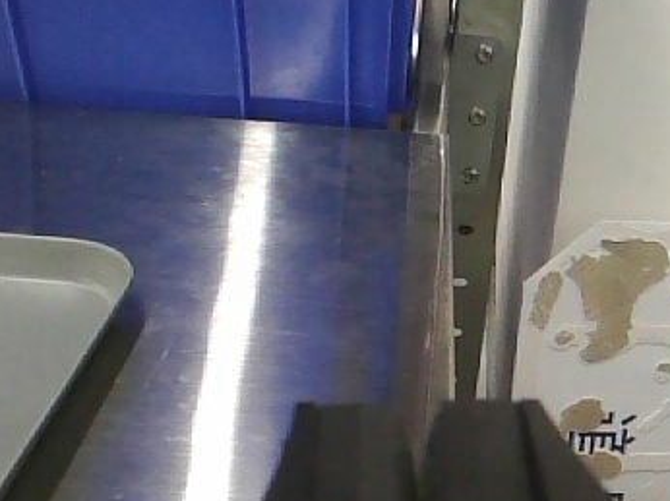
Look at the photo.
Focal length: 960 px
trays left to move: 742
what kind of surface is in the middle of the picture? a shiny metal shelf or tabletop
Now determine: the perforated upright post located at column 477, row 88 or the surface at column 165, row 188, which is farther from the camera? The perforated upright post located at column 477, row 88
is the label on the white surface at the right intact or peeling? worn, with patches torn off
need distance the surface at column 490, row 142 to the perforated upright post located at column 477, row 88 0.044 meters
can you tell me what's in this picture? a shiny metal surface with part of a pale tray at the left, something blue behind it, a metal post with holes, and a worn white label with dark writing at the right, with dark gripper jaws at the bottom.
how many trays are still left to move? 742 trays
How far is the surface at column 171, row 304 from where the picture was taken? 0.394 meters
